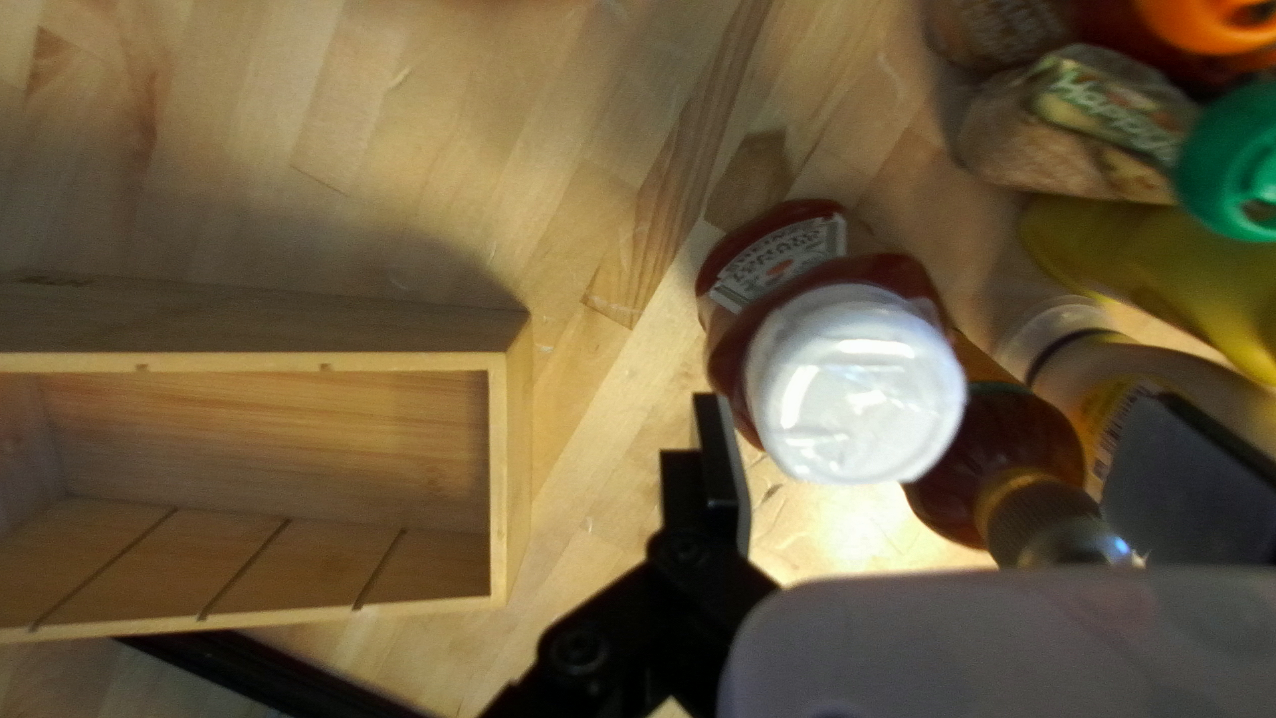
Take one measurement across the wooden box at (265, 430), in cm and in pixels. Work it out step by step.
Actual size: about 14.7 cm
Endpoints: (265, 291), (265, 624)
Size in the image = 624 - 291 = 333 px
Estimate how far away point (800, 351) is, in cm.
17.3
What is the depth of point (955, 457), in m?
0.22
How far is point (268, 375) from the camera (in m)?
0.34
